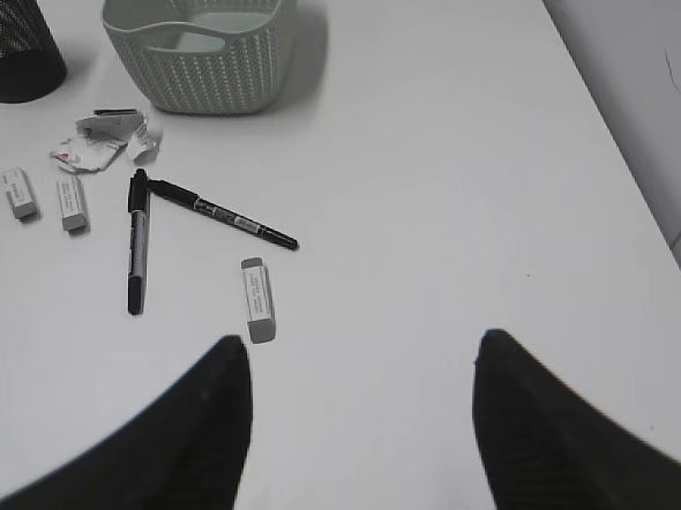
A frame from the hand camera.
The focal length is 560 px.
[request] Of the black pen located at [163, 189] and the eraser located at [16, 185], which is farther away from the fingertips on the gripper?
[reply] eraser
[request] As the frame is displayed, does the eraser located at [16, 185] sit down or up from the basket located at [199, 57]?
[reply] down
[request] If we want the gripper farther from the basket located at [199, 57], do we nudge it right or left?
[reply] right
